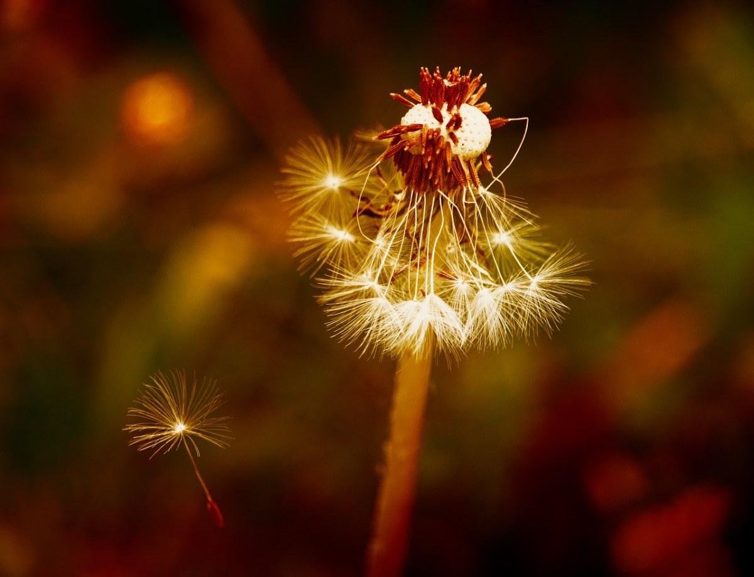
camera to the dandelion seed head located at (425,233) distance pls
Answer: 77 mm
camera to the dandelion seed located at (180,422) distance pls
Answer: 77 mm
camera to the spot at pixel (435,124) distance pls
Answer: 70 mm
camera to the spot at pixel (410,364) distance pls
Answer: 76 mm
camera to the spot at pixel (414,391) distance pls
Answer: 77 mm
